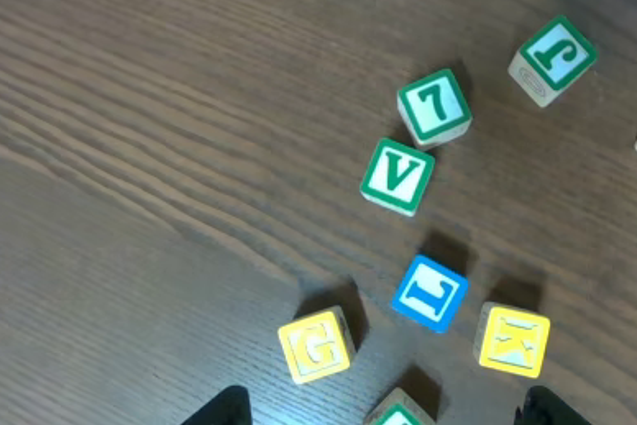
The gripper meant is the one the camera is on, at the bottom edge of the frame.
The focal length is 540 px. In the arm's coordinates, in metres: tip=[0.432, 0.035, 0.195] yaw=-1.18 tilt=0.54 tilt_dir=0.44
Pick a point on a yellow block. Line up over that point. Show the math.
Yellow block: pixel (316, 337)
Going straight down, the gripper lands at: (388, 318)
Error right in the picture ≈ -0.036 m
Error up in the picture ≈ -0.007 m
Picture right, in the arm's axes = (cos(yaw), sin(yaw)) = (cos(-1.18), sin(-1.18)) = (0.381, -0.925)
Picture up, in the arm's axes = (-sin(yaw), cos(yaw)) = (0.925, 0.381)
Move = error right × picture right + error up × picture up = -0.036 × (0.381, -0.925) + (-0.007) × (0.925, 0.381) = (-0.020, 0.031) m
Goal = tip + move = (0.432, 0.035) + (-0.020, 0.031) = (0.412, 0.066) m
Distance to move = √((-0.020)² + 0.031²) = 0.037 m
Lined up before moving (within 0.02 m)? 0.037 ≥ 0.02, so no
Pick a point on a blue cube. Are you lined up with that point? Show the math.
Blue cube: pixel (432, 291)
Going straight down, the gripper lands at: (388, 318)
Error right in the picture ≈ 0.022 m
Error up in the picture ≈ 0.016 m
Picture right, in the arm's axes = (cos(yaw), sin(yaw)) = (cos(-1.18), sin(-1.18)) = (0.381, -0.925)
Picture up, in the arm's axes = (-sin(yaw), cos(yaw)) = (0.925, 0.381)
Move = error right × picture right + error up × picture up = 0.022 × (0.381, -0.925) + 0.016 × (0.925, 0.381) = (0.023, -0.014) m
Goal = tip + move = (0.432, 0.035) + (0.023, -0.014) = (0.455, 0.021) m
Distance to move = √(0.023² + (-0.014)²) = 0.027 m
Lined up (within 0.02 m)? 0.027 ≥ 0.02, so no
